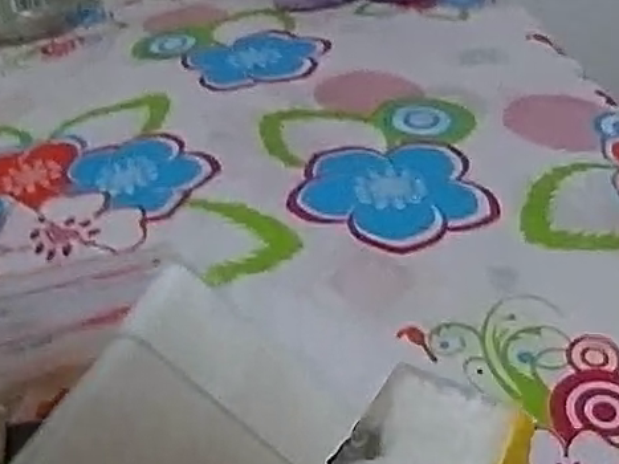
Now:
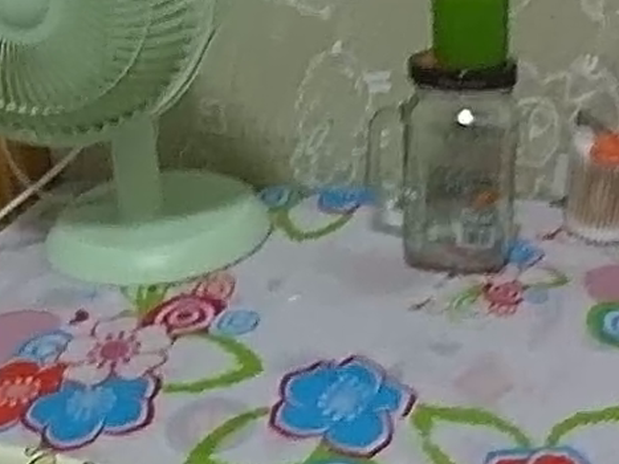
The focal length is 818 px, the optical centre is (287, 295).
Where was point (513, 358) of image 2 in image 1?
[47, 86]
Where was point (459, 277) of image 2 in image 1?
[24, 45]
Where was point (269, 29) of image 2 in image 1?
out of view
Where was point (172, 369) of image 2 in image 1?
out of view
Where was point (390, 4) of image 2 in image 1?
out of view
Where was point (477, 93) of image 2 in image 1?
out of view
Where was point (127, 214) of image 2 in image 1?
out of view
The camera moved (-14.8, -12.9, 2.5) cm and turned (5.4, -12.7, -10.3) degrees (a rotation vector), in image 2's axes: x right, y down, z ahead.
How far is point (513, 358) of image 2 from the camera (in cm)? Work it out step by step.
In image 1: (47, 86)
Lens distortion: too large to triangulate
Depth ≈ 45.9 cm
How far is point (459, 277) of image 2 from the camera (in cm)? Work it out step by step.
In image 1: (24, 45)
Lens distortion: too large to triangulate
Depth ≈ 54.5 cm
